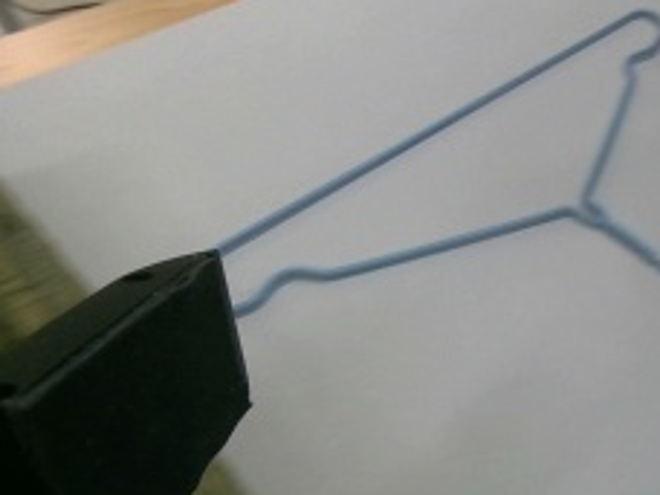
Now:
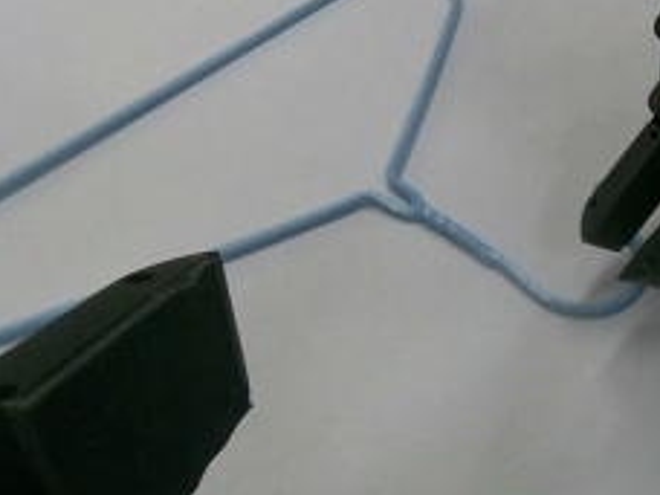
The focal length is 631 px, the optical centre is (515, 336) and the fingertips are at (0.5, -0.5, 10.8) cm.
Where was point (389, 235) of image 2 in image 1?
[578, 238]
